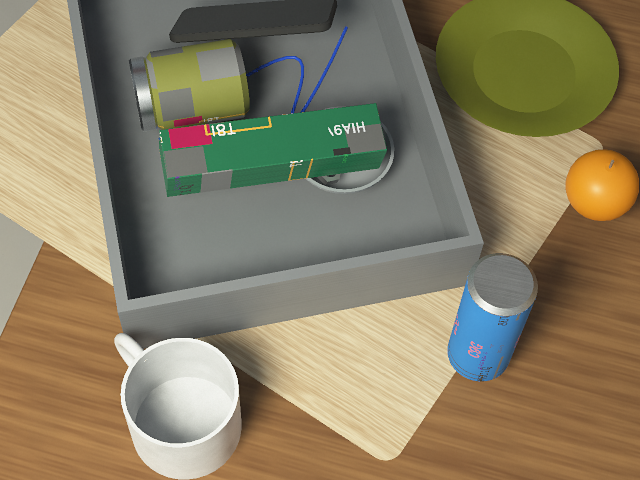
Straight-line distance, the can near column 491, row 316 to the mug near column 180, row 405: 27cm.
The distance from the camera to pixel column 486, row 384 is 100cm.
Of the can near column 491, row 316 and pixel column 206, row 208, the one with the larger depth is pixel column 206, row 208.
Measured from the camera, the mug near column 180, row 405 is 98cm away.
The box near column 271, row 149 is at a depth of 102cm.
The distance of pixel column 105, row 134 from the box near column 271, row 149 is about 18cm.
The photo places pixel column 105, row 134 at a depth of 111cm.
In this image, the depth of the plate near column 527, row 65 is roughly 116cm.
